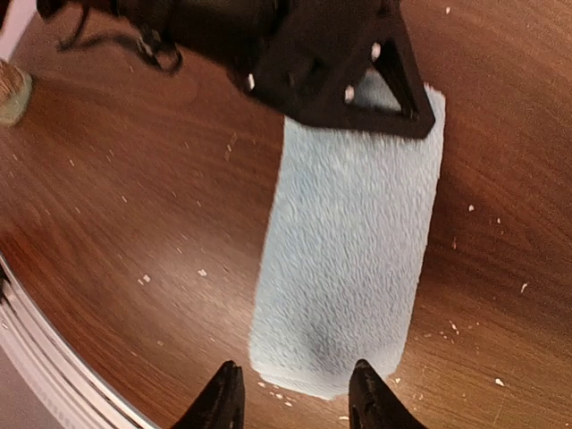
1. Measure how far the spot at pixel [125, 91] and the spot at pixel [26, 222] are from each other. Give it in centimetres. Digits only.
19.6
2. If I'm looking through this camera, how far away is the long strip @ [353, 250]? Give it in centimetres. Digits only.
15.4
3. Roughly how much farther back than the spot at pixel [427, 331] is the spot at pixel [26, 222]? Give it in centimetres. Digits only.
8.5
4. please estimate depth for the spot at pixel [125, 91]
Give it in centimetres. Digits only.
22.7
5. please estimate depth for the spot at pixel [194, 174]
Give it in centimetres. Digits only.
20.6
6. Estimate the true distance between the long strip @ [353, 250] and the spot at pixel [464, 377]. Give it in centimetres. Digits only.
12.4
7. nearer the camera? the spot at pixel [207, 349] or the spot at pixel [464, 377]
spot at pixel [464, 377]
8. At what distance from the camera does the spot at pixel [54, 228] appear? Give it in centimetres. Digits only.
23.9
